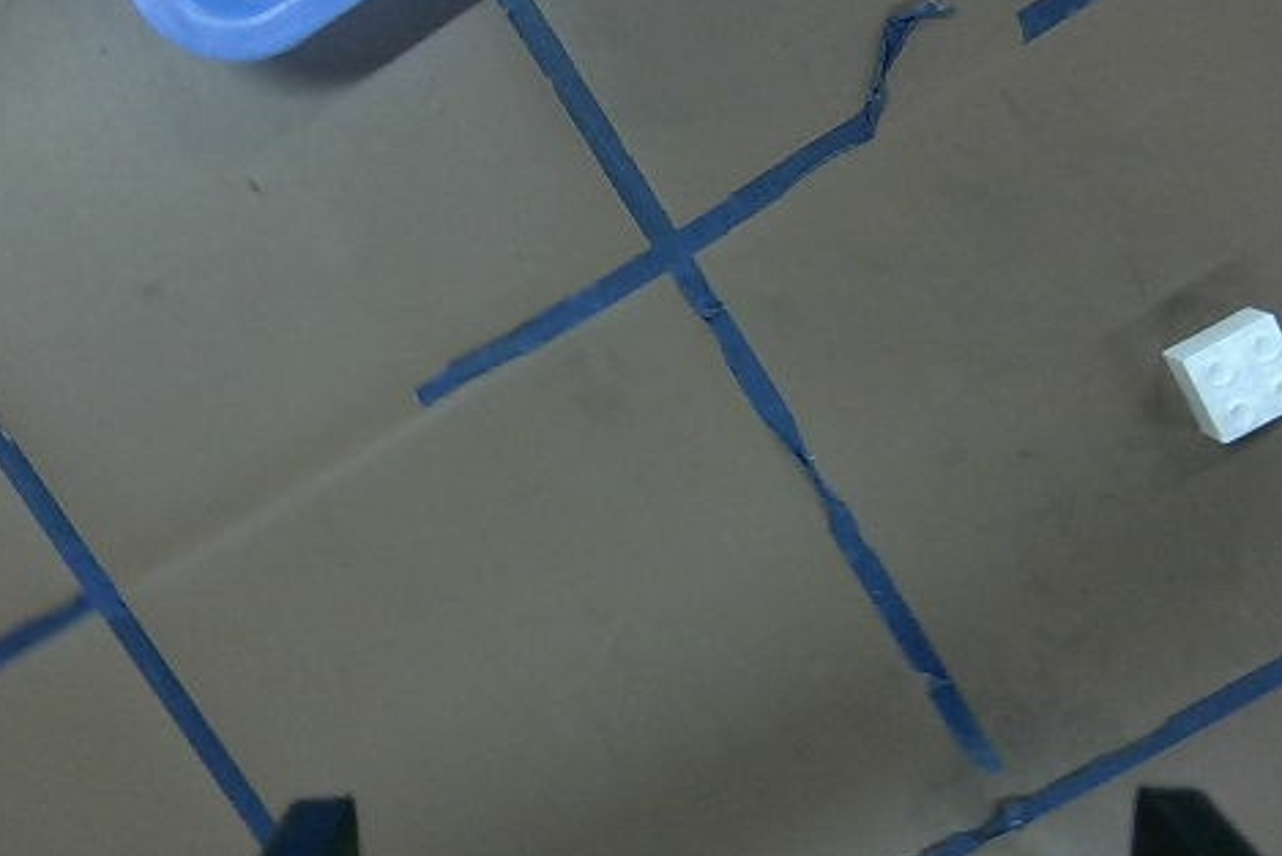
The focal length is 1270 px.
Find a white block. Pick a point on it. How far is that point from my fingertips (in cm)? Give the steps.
Where the fingertips would meet: at (738, 824), depth: about 16.0 cm
White block: at (1236, 373), depth: about 40.7 cm
Ahead = object depth - fingertip depth = 40.7 - 16.0 = 24.7 cm
Right of the fingertips: about 17.8 cm
Down from the fingertips: about -5.6 cm
Distance = sqrt(ahead^2 + right^2 + down^2) = sqrt(24.7^2 + 17.8^2 + (-5.6)^2) = 31.0 cm
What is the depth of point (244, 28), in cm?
39.2
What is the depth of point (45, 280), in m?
0.440
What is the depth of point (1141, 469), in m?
0.434
